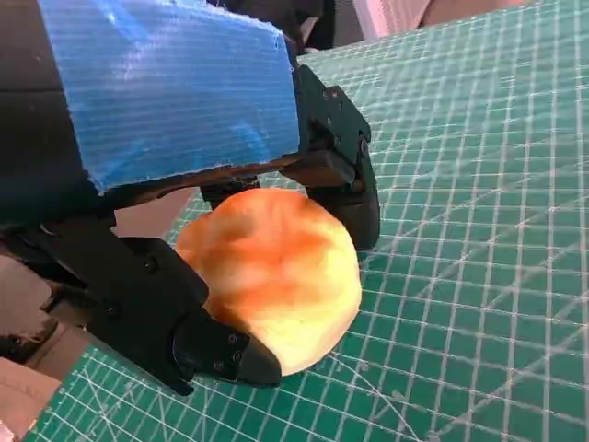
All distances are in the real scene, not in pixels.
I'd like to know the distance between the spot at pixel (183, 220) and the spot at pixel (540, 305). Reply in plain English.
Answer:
The straight-line distance between the spot at pixel (183, 220) and the spot at pixel (540, 305) is 20.2 centimetres.
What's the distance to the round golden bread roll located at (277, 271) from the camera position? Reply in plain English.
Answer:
The range from the camera to the round golden bread roll located at (277, 271) is 11.8 centimetres.
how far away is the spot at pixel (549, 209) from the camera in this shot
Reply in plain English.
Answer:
By my estimate, the spot at pixel (549, 209) is 14.3 centimetres from the camera.
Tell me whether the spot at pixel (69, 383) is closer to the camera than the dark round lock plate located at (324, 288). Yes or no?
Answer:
I don't see the dark round lock plate anywhere in the frame.
